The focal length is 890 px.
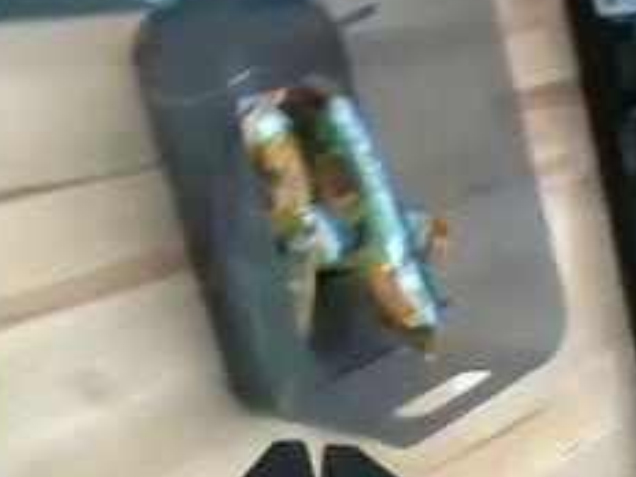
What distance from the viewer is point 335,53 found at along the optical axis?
43.7 centimetres

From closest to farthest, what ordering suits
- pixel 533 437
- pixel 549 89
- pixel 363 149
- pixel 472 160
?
pixel 363 149 → pixel 472 160 → pixel 533 437 → pixel 549 89

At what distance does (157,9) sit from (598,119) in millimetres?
329

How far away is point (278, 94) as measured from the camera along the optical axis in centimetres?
34.9

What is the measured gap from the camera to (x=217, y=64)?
0.369m

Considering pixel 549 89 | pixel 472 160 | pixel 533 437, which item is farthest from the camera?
pixel 549 89

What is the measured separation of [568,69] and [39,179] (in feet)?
1.222

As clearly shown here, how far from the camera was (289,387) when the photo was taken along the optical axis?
0.349 m

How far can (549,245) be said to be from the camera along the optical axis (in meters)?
0.410

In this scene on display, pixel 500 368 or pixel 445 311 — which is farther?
pixel 445 311

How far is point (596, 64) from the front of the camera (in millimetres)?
588

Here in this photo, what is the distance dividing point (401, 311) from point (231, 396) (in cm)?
8.2

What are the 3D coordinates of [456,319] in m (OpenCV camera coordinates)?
(0.065, 0.039, 0.428)

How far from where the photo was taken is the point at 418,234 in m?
0.427

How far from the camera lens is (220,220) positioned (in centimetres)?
34.8

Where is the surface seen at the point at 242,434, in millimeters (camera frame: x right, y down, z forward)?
(-33, 84, 372)

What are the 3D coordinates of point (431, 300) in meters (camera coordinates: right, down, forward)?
(0.049, 0.028, 0.393)

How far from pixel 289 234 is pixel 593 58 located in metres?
0.327

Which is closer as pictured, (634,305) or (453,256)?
(453,256)

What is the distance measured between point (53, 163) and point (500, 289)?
210 mm

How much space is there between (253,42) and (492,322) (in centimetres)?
16.6

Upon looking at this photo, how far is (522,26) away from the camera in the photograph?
1.809 feet

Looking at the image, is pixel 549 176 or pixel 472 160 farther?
pixel 549 176
